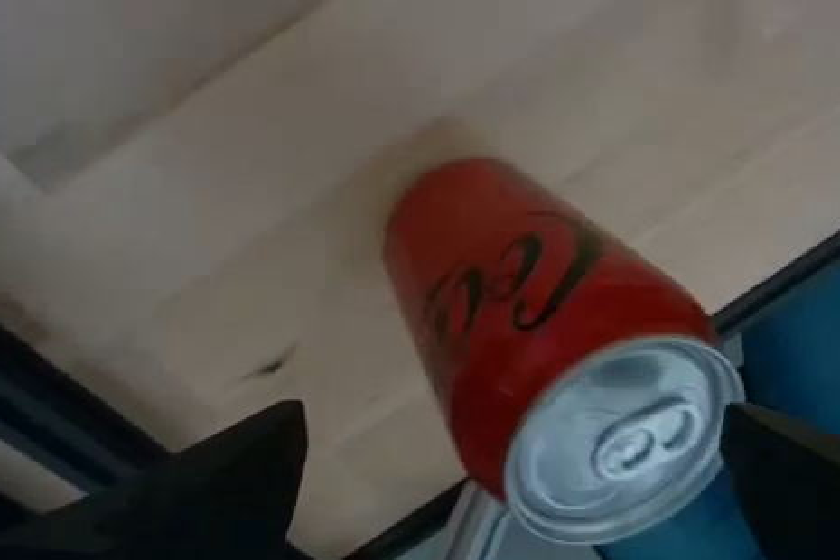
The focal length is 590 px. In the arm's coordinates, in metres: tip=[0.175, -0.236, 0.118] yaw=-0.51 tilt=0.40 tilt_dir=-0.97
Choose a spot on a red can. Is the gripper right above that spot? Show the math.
Red can: at (513, 317)
Going straight down, the gripper lands at: (473, 355)
Offset right in the image ~ 0.011 m
Offset up in the image ~ 0.007 m
Image right, in the arm's axes = (cos(yaw), sin(yaw)) = (cos(-0.51), sin(-0.51)) = (0.873, -0.488)
Image up, in the arm's axes = (-sin(yaw), cos(yaw)) = (0.488, 0.873)
Move = offset right * image right + offset up * image up = 0.011 * (0.873, -0.488) + 0.007 * (0.488, 0.873) = (0.013, 0.001) m
Target = tip + move = (0.175, -0.236) + (0.013, 0.001) = (0.188, -0.235) m
Length of the move = sqrt(0.013**2 + 0.001**2) = 0.013 m
Lined up (within 0.02 m)? 0.013 < 0.02, so yes
